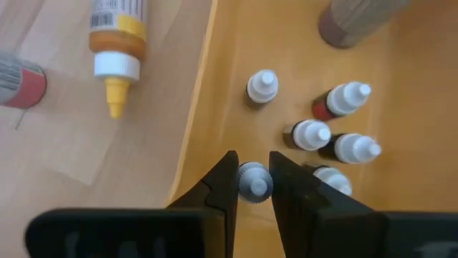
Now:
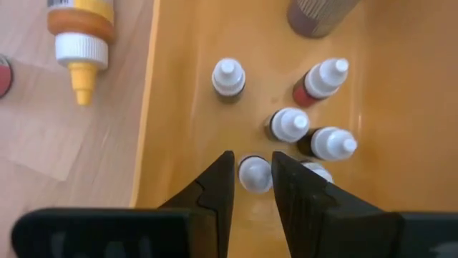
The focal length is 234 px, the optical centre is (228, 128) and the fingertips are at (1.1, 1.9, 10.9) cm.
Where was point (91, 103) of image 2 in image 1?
[122, 115]
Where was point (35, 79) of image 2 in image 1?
[67, 87]
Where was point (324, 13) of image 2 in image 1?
[354, 26]
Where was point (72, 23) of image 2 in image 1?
[111, 43]
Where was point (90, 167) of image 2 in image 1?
[115, 173]
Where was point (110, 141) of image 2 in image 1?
[135, 150]
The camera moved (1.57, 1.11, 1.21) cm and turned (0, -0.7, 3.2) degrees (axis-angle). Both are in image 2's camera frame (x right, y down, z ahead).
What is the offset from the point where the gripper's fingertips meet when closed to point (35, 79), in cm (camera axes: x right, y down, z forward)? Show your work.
Same point in image 1: (67, 87)
Lens distortion: small
With the camera's turn undone = (67, 87) rotated by (0, 0.7, -3.2) degrees = (69, 96)
Shift in x = 69 − 35 = 34 px
Pixels from centre = 69 − 228 = -159 px
Depth = (focal length × move right − pixels from centre × move ahead) ÷ shift = (234 × 1.57 − (-159) × 1.21) ÷ 34 = (367.38 − (-192.39)) ÷ 34 = 559.77 ÷ 34 = 16.5 cm
Right of the camera ≈ -13.8 cm
Down from the camera ≈ -3.5 cm
From the fingertips = (right, down, depth) − fingertips = (-13.8, -3.5, 16.5) − (1.1, 1.9, 10.9) = (-14.9, -5.4, 5.6) cm
Is that point where the fingertips would close? no
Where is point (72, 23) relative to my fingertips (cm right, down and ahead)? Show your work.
Same point in image 1: (111, 43)
Lens distortion: small
With the camera's turn undone = (111, 43) rotated by (0, 0.7, -3.2) degrees = (110, 50)
Shift in x = 110 − 72 = 38 px
Pixels from centre = 110 − 228 = -118 px
Depth = (focal length × move right − pixels from centre × move ahead) ÷ shift = (234 × 1.57 − (-118) × 1.21) ÷ 38 = (367.38 − (-142.78)) ÷ 38 = 510.16 ÷ 38 = 13.4 cm
Right of the camera = (x − centre x) × depth ÷ focal length = (72 − 228) × 13.4 ÷ 234 = -8.9 cm
Down from the camera = (y − centre y) × depth ÷ focal length = (23 − 128) × 13.4 ÷ 234 = -6.0 cm
From the fingertips = (right, down, depth) − fingertips = (-8.9, -6.0, 13.4) − (1.1, 1.9, 10.9) = (-10.0, -7.9, 2.5) cm
Is that point where the fingertips would close? no
